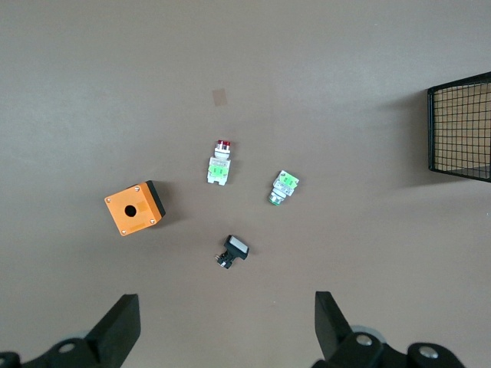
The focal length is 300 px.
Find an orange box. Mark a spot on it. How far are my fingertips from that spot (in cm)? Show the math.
Where the fingertips would meet: at (229, 299), depth ≈ 16.4 cm
Orange box: at (135, 207), depth ≈ 53.1 cm
Ahead = object depth − fingertip depth = 53.1 − 16.4 = 36.7 cm
Right of the fingertips ≈ -19.1 cm
Down from the fingertips ≈ -2.6 cm
Distance = √(ahead² + right² + down²) = √(36.7² + (-19.1)² + (-2.6)²) = 41.5 cm
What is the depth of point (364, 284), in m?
0.622
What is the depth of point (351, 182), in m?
0.584
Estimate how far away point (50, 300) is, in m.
0.633
